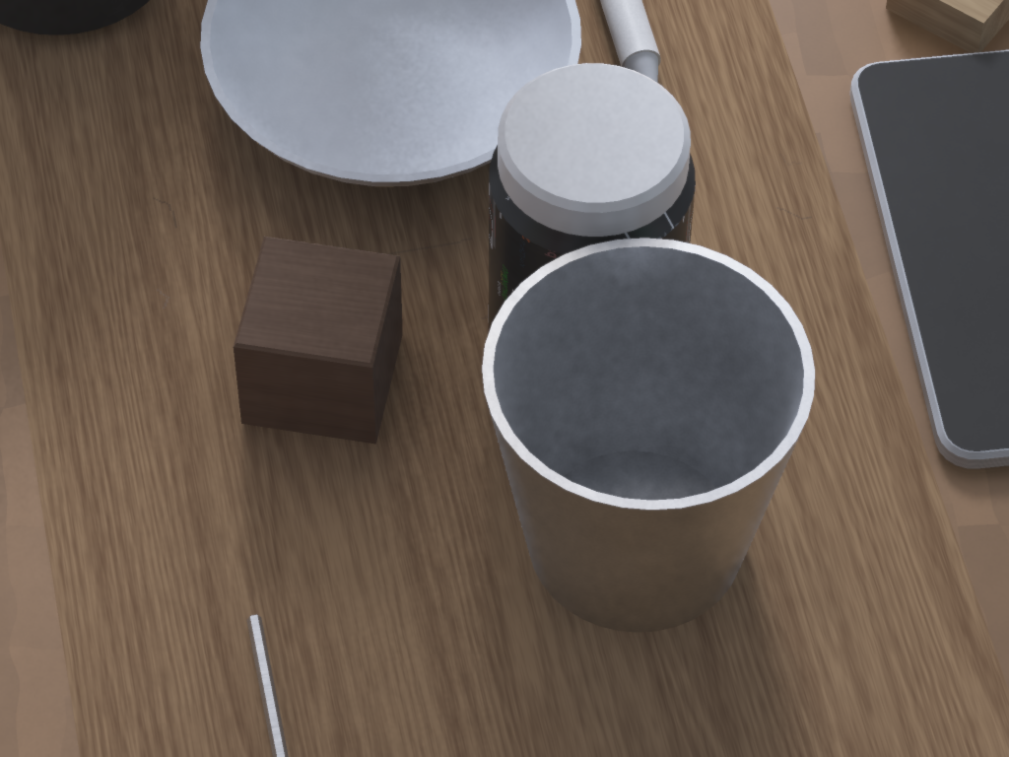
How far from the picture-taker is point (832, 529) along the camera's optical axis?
954mm

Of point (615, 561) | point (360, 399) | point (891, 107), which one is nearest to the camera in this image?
point (615, 561)

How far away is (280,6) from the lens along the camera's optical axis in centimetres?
105.7

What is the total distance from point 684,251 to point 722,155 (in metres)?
0.139

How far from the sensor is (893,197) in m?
1.017

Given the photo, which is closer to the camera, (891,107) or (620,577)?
(620,577)

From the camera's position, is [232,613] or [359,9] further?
[359,9]

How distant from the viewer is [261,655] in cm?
92.3

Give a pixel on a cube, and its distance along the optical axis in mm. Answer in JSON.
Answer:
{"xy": [319, 339], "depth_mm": 941}

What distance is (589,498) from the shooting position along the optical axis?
85.6cm

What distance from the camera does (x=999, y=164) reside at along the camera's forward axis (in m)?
1.026

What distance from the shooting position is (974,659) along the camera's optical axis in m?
0.929

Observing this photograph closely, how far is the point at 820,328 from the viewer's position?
99.7cm

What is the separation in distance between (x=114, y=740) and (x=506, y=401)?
14.9 cm

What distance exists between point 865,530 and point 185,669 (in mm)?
206

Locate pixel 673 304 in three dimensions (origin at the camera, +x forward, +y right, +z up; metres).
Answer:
(0.919, 0.049, 0.021)

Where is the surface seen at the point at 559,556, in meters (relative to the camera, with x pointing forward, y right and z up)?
(0.904, 0.016, -0.050)

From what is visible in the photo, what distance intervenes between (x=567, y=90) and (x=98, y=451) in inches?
7.18
